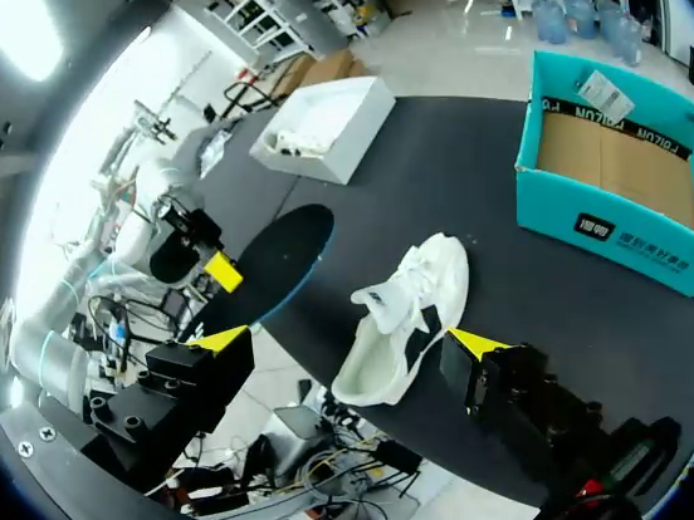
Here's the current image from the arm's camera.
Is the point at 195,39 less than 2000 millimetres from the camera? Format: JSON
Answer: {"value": false}
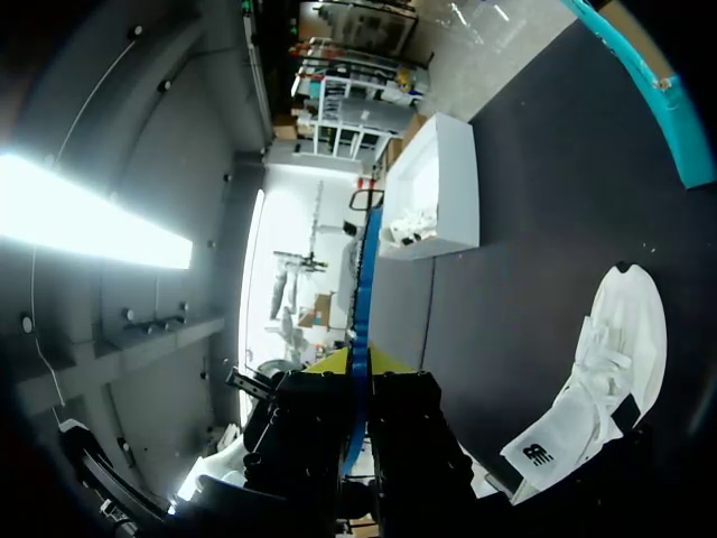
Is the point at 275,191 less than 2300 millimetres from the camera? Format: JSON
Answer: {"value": false}
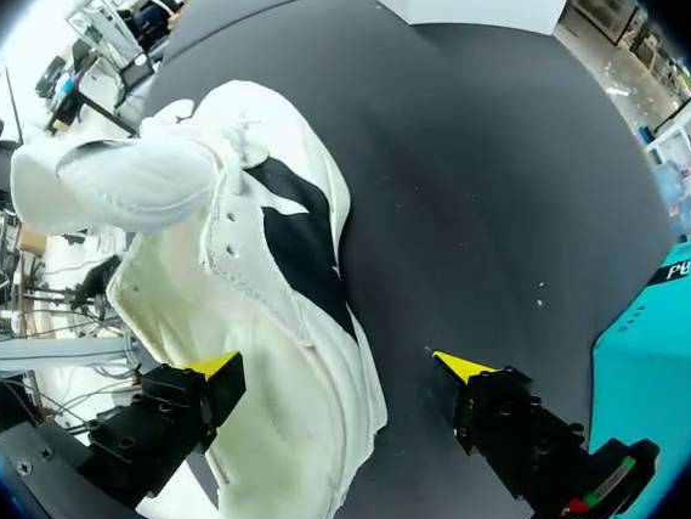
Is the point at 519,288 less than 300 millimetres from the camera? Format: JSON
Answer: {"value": true}
